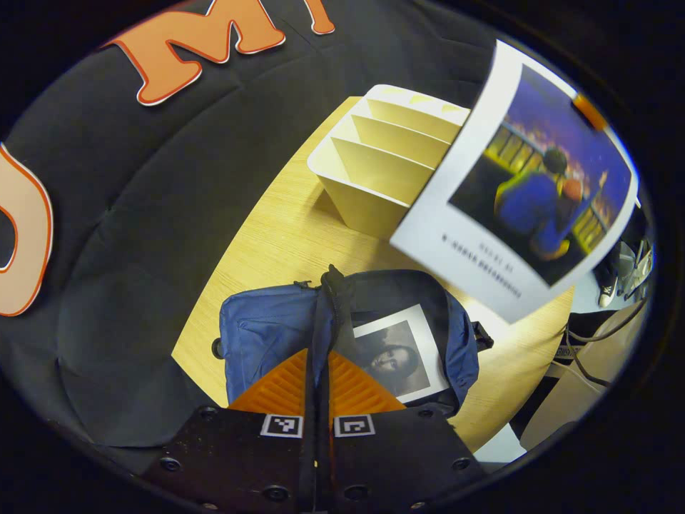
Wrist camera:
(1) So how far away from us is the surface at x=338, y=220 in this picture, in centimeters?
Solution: 48.2 cm
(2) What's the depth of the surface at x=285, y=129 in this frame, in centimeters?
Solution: 50.8 cm
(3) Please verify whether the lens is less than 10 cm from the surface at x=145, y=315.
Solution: no
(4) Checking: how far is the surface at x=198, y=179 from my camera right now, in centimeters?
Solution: 34.1 cm
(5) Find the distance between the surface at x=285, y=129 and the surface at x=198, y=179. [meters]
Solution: 0.303 m
